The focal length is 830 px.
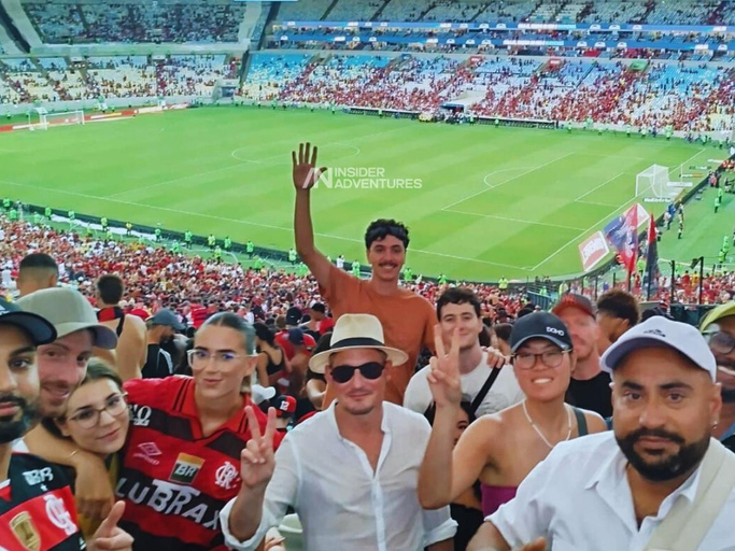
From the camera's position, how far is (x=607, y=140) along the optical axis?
49777 mm

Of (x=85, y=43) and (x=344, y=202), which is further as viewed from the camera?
(x=85, y=43)

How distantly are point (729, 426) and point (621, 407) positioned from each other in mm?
1765

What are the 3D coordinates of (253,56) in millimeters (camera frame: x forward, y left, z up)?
(77809, 10777, 20685)

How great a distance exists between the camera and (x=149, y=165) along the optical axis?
4308 cm

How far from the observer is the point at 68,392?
368cm

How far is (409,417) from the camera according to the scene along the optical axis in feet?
13.0

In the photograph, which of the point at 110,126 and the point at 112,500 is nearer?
the point at 112,500

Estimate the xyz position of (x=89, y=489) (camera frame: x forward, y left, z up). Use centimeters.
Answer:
(333, 113, -87)

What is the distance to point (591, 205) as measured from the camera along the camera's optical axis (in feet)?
114

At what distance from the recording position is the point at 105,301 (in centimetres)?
698

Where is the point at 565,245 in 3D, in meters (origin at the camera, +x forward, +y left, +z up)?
(29.48, -7.05, 1.05)

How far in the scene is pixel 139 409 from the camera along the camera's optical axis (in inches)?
158

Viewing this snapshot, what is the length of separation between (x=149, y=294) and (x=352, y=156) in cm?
2443

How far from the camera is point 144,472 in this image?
3913 millimetres

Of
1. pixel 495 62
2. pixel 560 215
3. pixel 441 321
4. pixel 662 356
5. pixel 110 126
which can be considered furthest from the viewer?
pixel 495 62

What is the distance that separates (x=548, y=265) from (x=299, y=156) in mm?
22115

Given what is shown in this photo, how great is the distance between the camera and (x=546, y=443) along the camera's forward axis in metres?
3.83

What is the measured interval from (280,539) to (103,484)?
32.9 inches

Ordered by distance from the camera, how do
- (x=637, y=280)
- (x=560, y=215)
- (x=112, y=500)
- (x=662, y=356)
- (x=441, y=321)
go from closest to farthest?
(x=662, y=356) < (x=112, y=500) < (x=441, y=321) < (x=637, y=280) < (x=560, y=215)

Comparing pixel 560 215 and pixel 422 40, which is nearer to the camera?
pixel 560 215

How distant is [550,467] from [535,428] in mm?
946

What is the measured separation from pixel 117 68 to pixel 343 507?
73819mm
